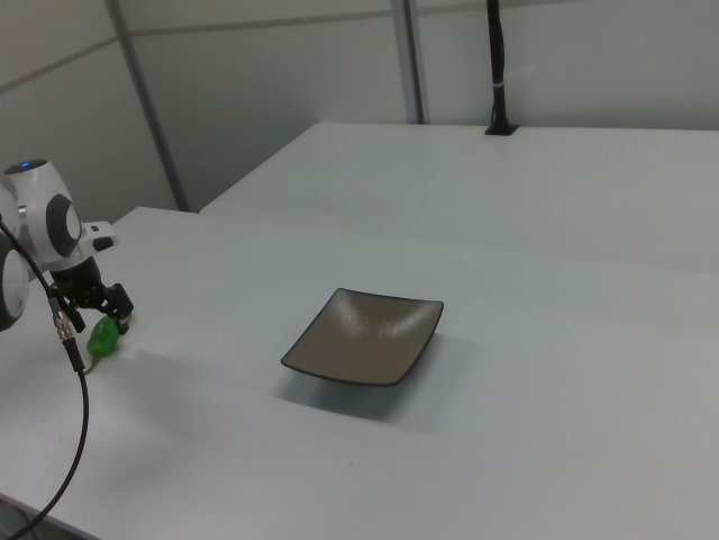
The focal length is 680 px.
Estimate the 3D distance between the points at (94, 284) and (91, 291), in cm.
2.0
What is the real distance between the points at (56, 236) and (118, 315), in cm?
25.1
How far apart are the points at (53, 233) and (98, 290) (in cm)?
21.0
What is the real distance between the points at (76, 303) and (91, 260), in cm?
9.8
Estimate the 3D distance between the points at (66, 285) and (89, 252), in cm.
7.1
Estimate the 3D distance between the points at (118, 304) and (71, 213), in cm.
20.9
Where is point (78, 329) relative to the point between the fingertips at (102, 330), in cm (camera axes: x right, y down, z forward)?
-4.5, -0.2, -0.2
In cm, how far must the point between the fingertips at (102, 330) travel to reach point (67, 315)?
6.7
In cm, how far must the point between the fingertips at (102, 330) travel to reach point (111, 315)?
6.8
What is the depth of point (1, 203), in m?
0.786
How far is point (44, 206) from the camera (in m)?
1.025
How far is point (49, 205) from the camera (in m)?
1.032
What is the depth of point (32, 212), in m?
1.016
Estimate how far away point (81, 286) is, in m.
1.179
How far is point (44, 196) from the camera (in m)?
1.043
